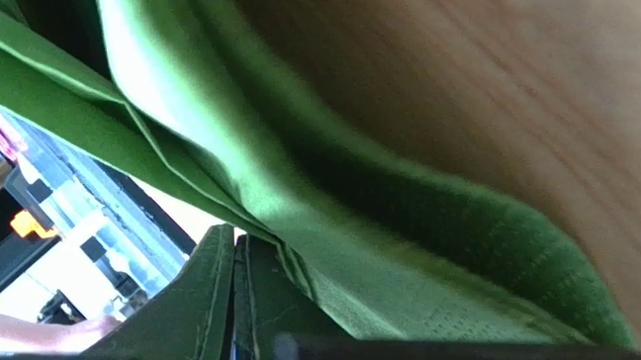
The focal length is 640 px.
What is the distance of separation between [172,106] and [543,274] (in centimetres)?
4.8

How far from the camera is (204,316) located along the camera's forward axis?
9.2 centimetres

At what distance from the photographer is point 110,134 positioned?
0.380ft

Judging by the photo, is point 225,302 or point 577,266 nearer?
point 577,266

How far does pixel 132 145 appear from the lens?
0.118 metres

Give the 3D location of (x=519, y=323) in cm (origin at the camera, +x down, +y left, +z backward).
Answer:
(1.6, -2.2, -7.5)

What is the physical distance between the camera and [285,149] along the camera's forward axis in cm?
8.4

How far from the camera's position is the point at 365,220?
0.277ft

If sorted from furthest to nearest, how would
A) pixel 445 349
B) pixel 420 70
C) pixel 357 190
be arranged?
pixel 357 190, pixel 420 70, pixel 445 349

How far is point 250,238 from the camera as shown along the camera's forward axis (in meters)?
0.139

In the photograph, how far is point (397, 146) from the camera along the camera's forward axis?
0.239ft

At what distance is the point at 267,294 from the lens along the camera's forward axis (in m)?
0.102

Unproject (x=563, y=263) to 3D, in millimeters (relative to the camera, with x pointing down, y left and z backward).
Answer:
(8, -23, -64)

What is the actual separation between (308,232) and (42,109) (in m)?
0.057

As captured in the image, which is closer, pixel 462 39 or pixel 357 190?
pixel 462 39

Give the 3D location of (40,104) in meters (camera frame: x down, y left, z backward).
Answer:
(-0.014, 0.051, -0.110)

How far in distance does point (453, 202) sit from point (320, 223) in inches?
0.83

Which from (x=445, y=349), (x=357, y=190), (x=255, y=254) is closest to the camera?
(x=445, y=349)

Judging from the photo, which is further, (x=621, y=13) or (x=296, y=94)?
(x=296, y=94)

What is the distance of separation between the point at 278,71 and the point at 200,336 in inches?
1.47

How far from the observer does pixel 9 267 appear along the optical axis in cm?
380.3

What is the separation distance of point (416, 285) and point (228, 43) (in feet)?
0.124

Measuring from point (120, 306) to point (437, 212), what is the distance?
37.46 inches
